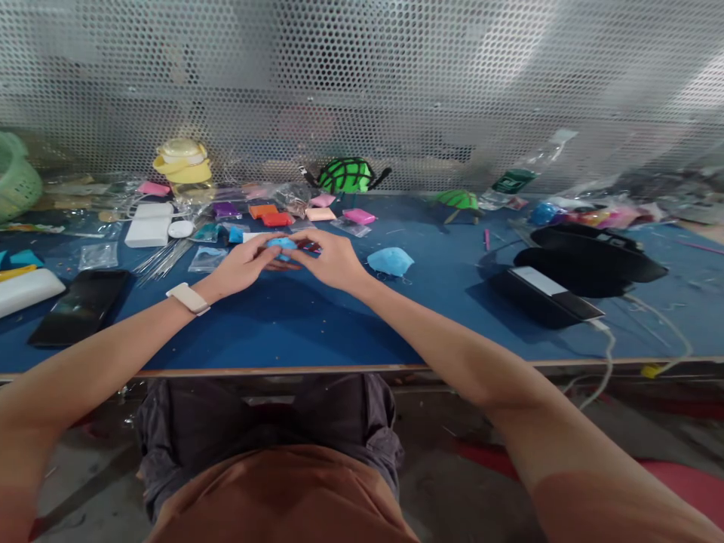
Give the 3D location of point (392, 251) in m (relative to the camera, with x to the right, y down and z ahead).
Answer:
(0.050, -0.047, 0.472)

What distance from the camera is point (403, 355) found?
1.177 ft

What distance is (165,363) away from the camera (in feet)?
0.760

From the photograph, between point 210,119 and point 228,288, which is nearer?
point 228,288

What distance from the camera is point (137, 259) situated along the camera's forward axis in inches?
12.64

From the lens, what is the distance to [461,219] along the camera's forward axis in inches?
26.94

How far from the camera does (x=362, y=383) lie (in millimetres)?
551

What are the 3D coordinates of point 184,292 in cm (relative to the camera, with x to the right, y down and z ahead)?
(-22.2, 3.6, 25.0)

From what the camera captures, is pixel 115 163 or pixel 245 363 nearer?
pixel 245 363

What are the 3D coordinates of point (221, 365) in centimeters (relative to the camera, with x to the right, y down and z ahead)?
(-17.2, 15.9, 25.7)

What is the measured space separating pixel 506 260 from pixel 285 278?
46.6cm

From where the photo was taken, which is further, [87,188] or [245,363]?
[87,188]

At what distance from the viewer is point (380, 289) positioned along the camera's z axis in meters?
0.350

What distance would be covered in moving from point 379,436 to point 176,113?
3.440 feet

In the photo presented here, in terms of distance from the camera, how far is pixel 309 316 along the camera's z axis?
353 mm

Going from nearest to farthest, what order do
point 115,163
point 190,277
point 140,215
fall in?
point 190,277 < point 140,215 < point 115,163

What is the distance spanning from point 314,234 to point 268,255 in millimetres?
77

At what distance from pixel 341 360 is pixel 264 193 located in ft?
1.746

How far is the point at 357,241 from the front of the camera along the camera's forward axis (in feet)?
1.732

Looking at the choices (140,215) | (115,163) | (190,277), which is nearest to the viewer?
(190,277)

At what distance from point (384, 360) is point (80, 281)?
0.498 meters

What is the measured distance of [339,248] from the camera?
12.93 inches

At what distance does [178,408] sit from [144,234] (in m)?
0.463
